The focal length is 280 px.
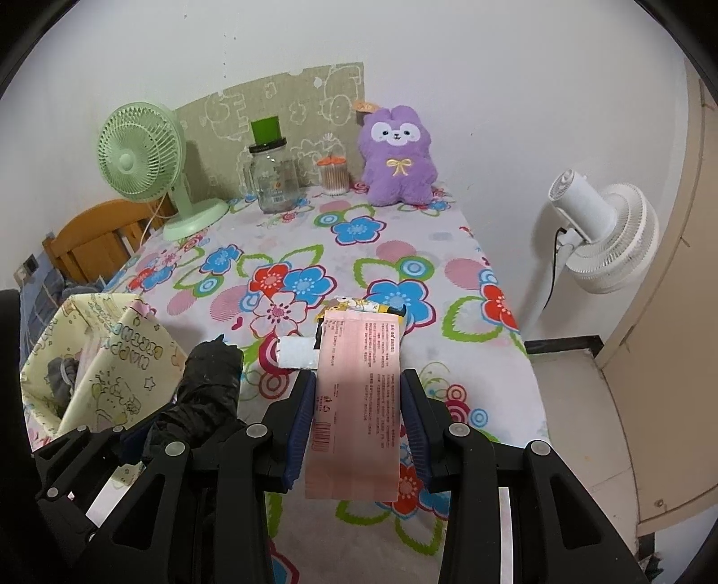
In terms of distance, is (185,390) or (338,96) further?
(338,96)

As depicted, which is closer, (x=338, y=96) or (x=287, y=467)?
(x=287, y=467)

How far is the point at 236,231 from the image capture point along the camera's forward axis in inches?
18.43

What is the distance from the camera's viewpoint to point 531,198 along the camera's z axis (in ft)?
1.86

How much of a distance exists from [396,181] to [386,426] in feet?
1.42

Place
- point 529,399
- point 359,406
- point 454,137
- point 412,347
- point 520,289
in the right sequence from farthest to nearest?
1. point 520,289
2. point 454,137
3. point 412,347
4. point 529,399
5. point 359,406

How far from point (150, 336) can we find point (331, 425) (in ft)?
0.65

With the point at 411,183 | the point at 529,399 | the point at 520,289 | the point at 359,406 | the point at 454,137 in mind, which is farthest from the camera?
the point at 520,289

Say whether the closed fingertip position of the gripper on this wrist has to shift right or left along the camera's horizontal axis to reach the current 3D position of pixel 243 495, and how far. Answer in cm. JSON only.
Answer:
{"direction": "left", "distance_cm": 2.8}

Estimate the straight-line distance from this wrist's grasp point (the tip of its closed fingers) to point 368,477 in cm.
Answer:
4.5

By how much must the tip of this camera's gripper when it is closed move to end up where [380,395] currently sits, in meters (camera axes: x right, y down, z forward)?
(0.009, 0.002, -0.013)

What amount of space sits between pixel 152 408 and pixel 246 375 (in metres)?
0.10

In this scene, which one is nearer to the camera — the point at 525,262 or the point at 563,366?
the point at 525,262

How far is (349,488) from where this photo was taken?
0.10 metres

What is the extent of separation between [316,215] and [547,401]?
3.547 feet

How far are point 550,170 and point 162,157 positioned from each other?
0.85 metres

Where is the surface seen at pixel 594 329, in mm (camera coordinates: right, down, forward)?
(1077, 95, 904)

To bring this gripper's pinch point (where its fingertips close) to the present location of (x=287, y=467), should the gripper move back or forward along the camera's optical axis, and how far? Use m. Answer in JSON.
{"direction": "back", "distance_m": 0.061}

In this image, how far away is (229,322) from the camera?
295 mm

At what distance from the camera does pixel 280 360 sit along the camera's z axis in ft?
0.76

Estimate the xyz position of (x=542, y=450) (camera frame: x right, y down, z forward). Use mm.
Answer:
(56, 43, 61)

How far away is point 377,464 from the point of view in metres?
0.10

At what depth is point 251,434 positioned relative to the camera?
75 mm

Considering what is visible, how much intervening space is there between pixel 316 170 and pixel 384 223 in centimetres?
27.2

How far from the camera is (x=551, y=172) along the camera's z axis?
1.664 ft

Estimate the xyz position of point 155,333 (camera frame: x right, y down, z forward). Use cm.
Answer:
(-18.4, 2.3, 20.3)

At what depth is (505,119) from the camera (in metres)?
0.44
